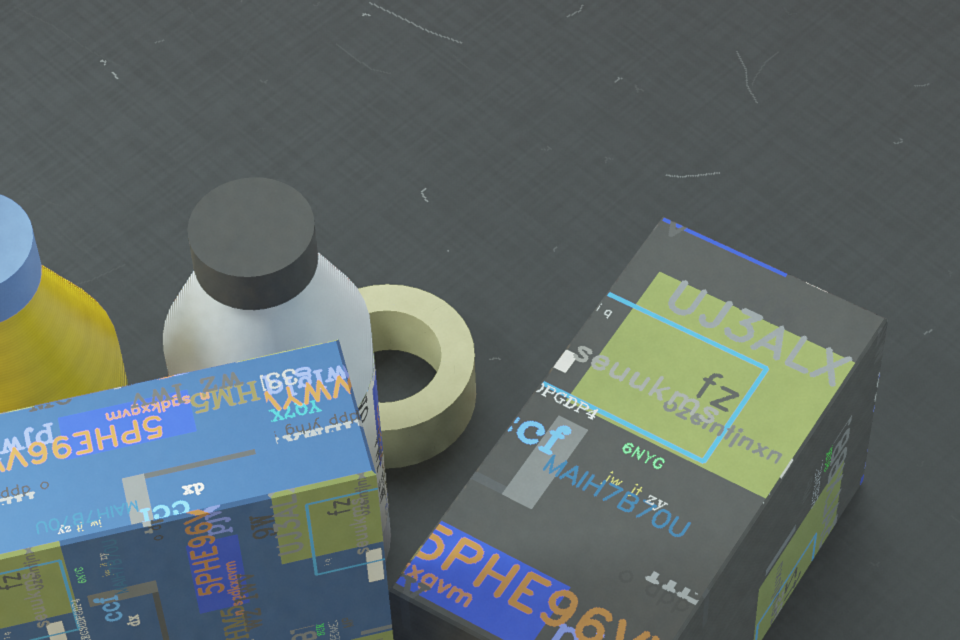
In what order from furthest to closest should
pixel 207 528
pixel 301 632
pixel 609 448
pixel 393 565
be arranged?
pixel 393 565 → pixel 609 448 → pixel 301 632 → pixel 207 528

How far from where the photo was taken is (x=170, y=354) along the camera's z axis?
0.68 metres

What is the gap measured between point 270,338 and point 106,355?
0.04m

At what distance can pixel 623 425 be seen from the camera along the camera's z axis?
0.69 metres

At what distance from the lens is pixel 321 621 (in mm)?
615

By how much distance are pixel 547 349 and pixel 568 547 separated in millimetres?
138

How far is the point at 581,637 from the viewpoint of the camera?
65.4 cm

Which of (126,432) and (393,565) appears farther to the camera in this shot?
(393,565)

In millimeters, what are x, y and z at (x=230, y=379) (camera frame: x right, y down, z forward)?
(-53, 13, 588)

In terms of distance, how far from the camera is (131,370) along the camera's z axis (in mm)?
799

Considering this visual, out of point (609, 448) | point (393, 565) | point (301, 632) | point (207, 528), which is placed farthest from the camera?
point (393, 565)

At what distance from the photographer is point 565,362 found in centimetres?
70.2

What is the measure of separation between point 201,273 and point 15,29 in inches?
10.07

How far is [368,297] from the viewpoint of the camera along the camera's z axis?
78.9 cm

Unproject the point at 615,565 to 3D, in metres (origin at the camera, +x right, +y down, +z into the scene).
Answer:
(0.033, 0.059, 0.666)

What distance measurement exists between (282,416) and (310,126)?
0.925ft

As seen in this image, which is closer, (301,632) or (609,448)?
(301,632)

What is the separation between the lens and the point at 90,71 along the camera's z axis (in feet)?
2.85

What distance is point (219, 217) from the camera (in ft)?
2.15

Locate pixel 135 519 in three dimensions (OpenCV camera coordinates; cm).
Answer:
(-7.1, 4.1, 56.8)

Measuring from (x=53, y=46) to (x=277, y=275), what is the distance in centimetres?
25.7

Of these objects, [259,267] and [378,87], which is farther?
[378,87]

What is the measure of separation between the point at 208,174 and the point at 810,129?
0.18 m
